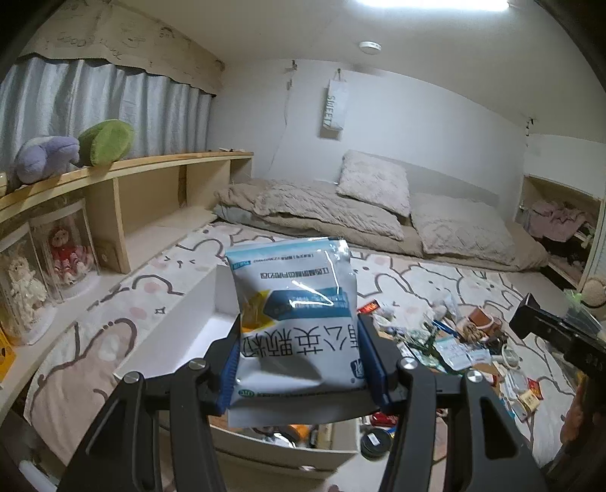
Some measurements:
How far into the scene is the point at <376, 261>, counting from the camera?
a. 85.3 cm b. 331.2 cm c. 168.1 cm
a
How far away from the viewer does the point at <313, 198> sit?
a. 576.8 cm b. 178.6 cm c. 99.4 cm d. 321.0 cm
c
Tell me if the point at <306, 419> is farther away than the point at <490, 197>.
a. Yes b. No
b
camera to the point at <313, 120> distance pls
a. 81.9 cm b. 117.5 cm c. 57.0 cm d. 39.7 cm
b
